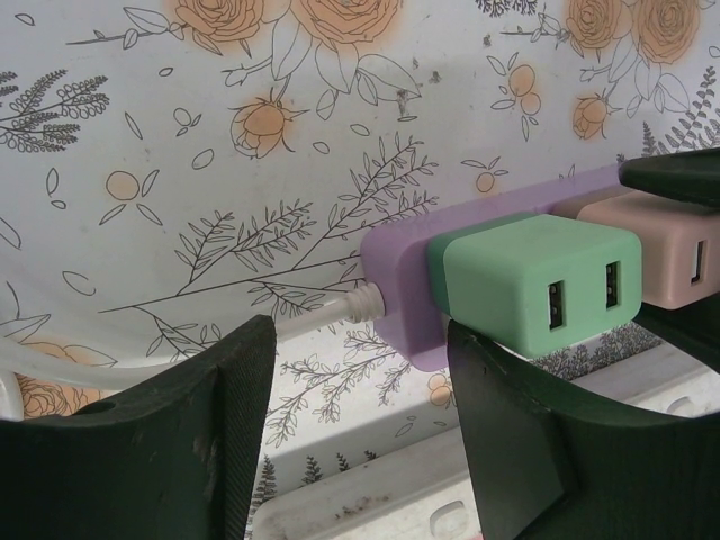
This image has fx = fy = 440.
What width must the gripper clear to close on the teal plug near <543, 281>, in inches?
2.2 in
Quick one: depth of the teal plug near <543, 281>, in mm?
102 mm
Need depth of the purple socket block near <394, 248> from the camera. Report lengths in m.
0.141 m
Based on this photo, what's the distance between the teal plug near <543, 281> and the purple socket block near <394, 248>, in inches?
2.0 in
